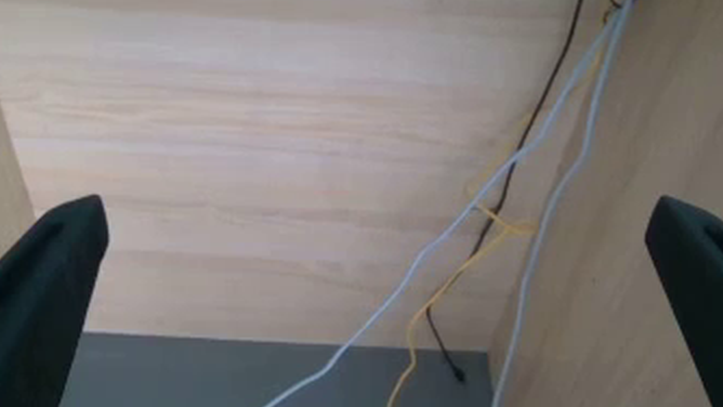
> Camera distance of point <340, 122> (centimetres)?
Measured from the camera, point <340, 122> is 100.3 cm away.
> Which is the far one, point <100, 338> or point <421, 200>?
Between point <100, 338> and point <421, 200>, the more distant from the lens is point <100, 338>.
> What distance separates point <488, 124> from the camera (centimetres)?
From where the picture was taken, point <488, 124> is about 100.5 cm away.
